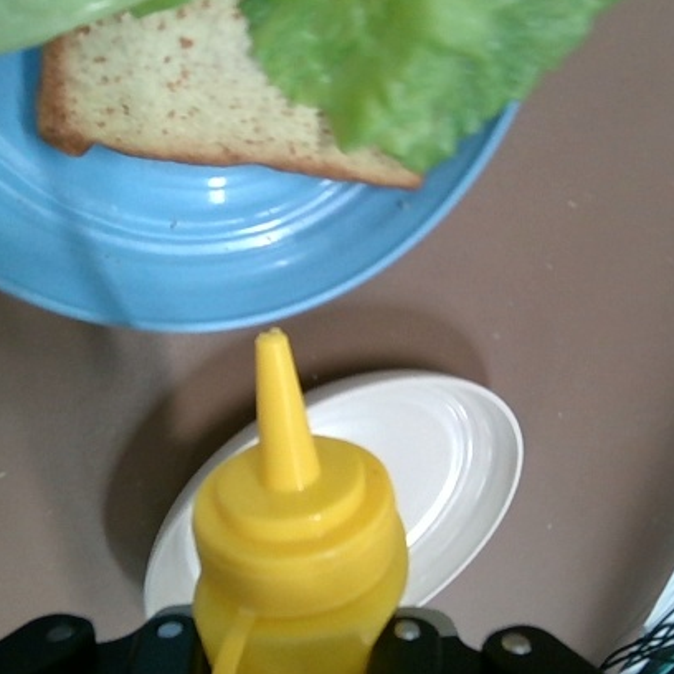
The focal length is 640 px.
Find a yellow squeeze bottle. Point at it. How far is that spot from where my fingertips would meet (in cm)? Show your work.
Where the fingertips would meet: at (322, 582), depth ≈ 16.4 cm
Yellow squeeze bottle: at (299, 532), depth ≈ 10.0 cm
Forward = object depth - fingertip depth = 10.0 - 16.4 = -6.4 cm
Right of the fingertips ≈ 0.1 cm
Down from the fingertips ≈ -3.1 cm
Straight-line distance = √(forward² + right² + down²) = √((-6.4)² + 0.1² + (-3.1)²) = 7.1 cm
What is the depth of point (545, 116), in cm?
25.4
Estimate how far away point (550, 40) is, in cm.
18.4
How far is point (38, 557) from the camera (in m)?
0.260
